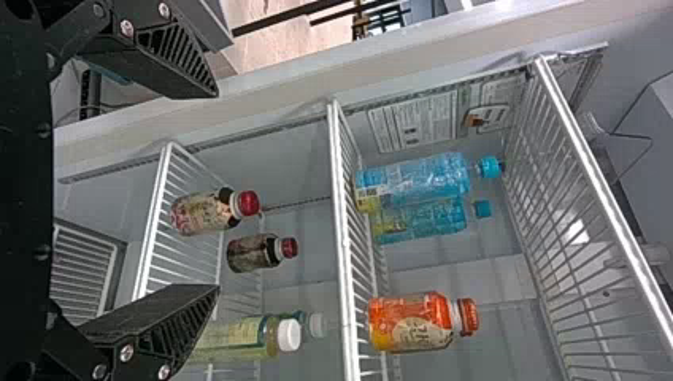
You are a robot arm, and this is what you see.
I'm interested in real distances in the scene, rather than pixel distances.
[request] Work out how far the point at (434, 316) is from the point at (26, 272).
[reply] 396 mm.
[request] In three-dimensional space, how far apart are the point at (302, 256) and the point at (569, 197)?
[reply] 534 mm.
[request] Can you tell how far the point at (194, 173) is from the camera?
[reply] 622 mm.
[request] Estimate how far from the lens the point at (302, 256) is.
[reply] 786 mm.
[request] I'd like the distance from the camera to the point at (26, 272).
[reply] 77 mm.
